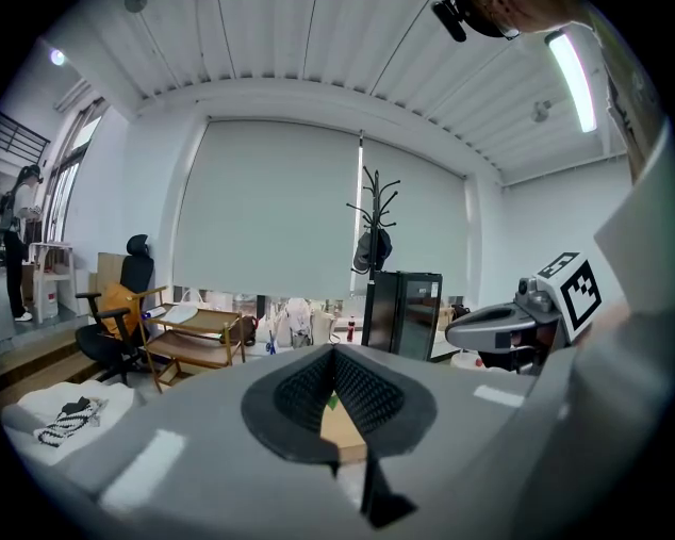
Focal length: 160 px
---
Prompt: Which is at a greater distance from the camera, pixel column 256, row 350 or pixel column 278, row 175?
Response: I'd go with pixel column 278, row 175.

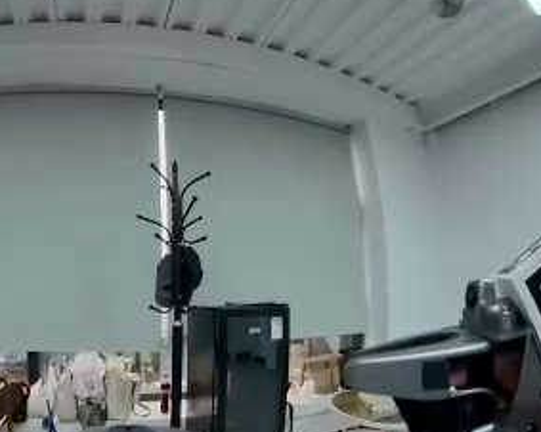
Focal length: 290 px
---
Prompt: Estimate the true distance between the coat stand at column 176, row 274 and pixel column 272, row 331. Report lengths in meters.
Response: Best guess: 0.55 meters.

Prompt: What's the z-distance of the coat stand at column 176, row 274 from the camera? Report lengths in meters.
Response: Close to 1.28 meters.

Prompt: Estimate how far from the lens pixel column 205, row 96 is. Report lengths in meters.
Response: Looks like 2.33 meters.

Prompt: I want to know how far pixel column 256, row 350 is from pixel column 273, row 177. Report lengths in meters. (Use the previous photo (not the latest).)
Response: Best guess: 1.57 meters.

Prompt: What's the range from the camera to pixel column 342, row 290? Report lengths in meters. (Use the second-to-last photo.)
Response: The depth is 1.56 meters.

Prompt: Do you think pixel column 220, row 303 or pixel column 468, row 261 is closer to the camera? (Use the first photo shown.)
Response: pixel column 220, row 303

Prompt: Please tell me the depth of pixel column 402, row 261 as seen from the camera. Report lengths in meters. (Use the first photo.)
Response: I'd estimate 1.71 meters.

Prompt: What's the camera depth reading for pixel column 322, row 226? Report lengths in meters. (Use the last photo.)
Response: About 2.60 meters from the camera.

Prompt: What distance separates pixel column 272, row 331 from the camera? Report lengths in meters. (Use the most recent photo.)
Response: Somewhere near 1.39 meters.

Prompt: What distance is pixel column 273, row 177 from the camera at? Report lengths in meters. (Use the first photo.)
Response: 1.36 meters from the camera.

